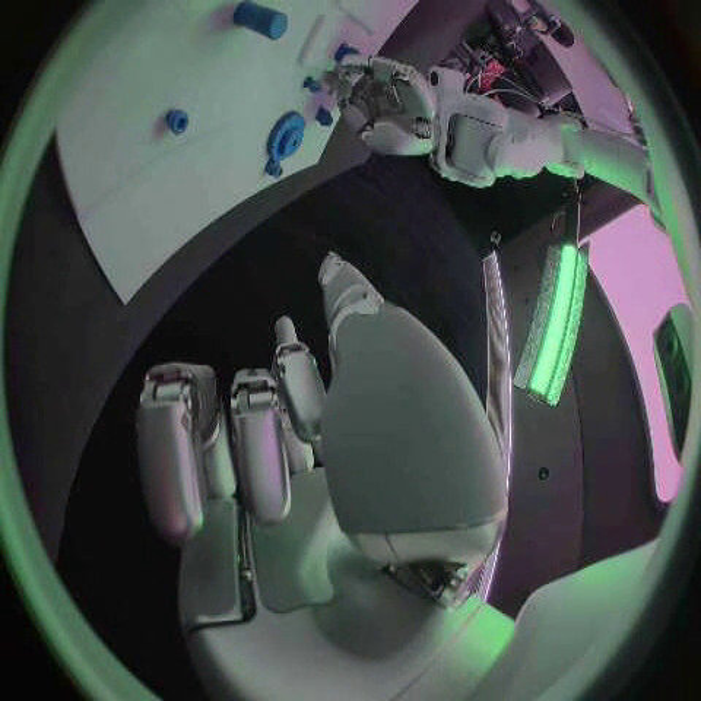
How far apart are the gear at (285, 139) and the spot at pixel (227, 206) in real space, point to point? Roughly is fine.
10 cm
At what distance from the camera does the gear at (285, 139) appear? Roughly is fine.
19 cm
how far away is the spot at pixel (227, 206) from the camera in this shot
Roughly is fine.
21 cm
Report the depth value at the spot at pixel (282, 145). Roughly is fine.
19 cm
